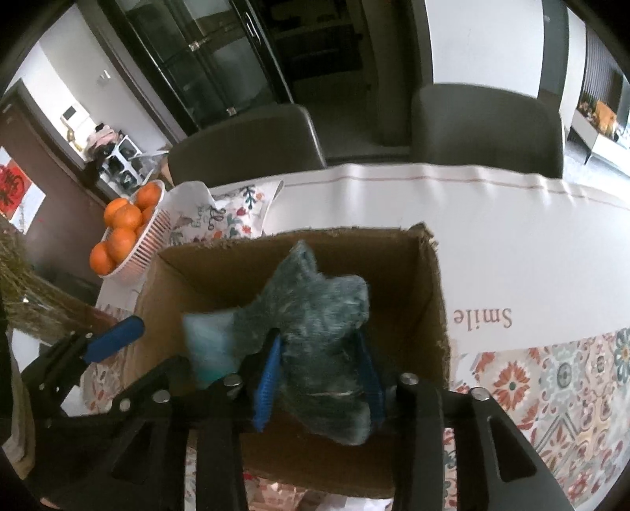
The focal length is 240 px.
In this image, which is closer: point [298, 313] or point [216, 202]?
point [298, 313]
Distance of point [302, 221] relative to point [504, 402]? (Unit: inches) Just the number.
14.4
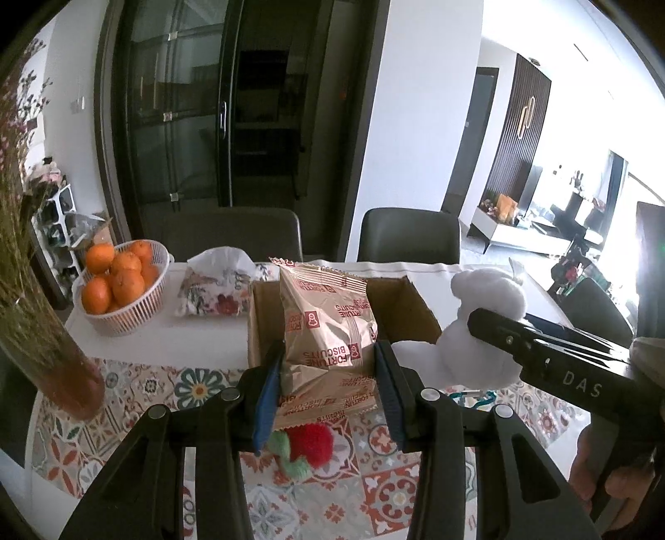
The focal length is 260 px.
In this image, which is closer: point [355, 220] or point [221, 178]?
point [221, 178]
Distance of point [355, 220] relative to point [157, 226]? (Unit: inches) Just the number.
51.4
